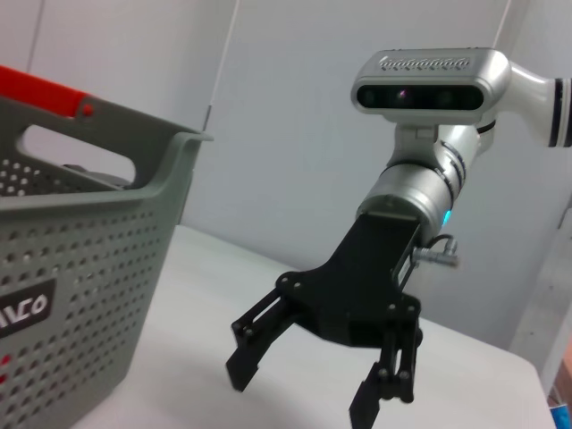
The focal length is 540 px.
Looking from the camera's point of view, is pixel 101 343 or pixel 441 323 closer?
pixel 101 343

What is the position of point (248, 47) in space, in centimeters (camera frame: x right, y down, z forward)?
(-5.1, -26.9, 86.1)

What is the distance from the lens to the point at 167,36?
72.8 cm

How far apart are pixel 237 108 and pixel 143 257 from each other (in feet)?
1.870

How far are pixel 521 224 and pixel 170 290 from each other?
0.629 metres

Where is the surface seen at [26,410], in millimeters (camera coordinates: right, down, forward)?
(-127, 97, 275)

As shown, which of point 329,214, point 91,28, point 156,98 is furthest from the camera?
point 329,214

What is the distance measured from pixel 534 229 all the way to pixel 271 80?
52.3 centimetres

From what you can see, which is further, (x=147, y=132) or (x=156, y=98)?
(x=156, y=98)

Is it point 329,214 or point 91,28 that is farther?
point 329,214

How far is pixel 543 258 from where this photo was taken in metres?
0.997

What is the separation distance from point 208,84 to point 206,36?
0.077m

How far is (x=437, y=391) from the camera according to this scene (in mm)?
557

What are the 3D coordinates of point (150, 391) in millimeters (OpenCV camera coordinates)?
(-95, 127, 403)

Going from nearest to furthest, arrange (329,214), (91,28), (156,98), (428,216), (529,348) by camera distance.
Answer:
(428,216), (91,28), (156,98), (329,214), (529,348)

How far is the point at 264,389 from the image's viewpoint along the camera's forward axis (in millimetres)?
455

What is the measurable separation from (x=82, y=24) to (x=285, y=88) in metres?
0.347

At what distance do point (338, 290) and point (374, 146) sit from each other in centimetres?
50.3

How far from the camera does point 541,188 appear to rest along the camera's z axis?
0.930 meters

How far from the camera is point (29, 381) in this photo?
0.885ft

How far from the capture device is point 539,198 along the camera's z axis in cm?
93.6

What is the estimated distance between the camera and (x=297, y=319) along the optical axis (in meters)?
0.373

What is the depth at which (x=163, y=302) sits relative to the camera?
1.862 feet
